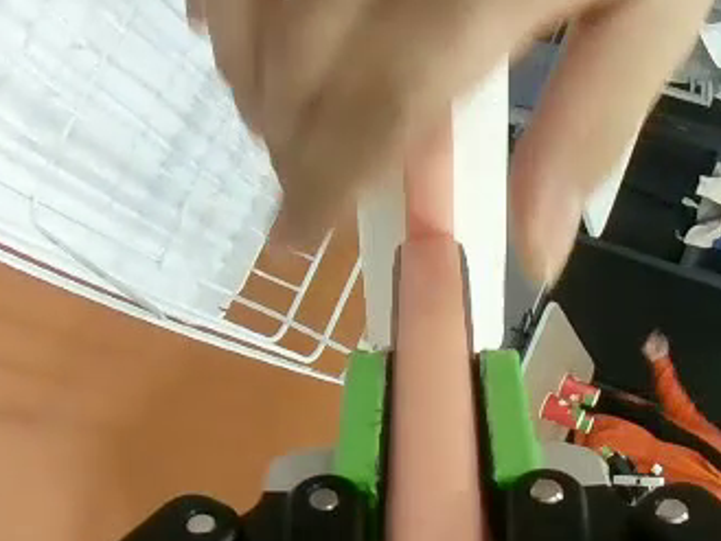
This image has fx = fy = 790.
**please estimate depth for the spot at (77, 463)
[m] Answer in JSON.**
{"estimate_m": 0.505}

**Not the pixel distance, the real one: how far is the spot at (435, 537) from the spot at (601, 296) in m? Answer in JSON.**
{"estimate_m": 4.857}

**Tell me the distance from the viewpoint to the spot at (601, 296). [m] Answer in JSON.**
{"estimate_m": 4.738}

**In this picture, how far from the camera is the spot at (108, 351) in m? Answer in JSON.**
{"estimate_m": 0.500}

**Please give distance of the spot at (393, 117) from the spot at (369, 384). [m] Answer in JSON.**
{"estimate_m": 0.064}

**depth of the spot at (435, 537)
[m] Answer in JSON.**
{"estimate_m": 0.111}

